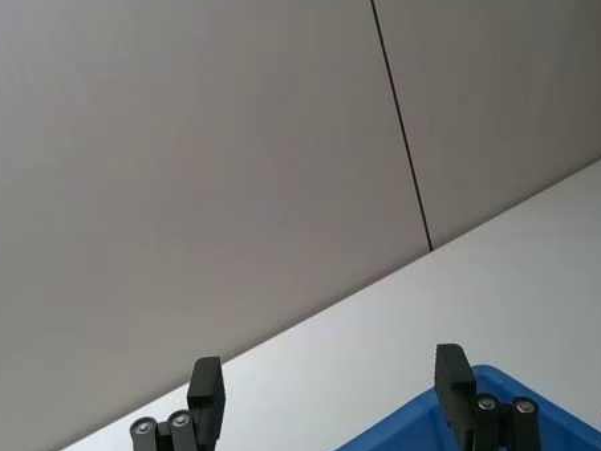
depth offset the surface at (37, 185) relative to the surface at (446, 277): -6.0 inches.
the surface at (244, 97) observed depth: 20.0 inches.
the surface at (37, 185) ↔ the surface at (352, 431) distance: 13.0 inches.
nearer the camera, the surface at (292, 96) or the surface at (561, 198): The surface at (292, 96).
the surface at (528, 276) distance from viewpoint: 21.8 inches.
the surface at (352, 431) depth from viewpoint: 17.0 inches.
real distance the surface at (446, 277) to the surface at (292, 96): 10.4 inches.
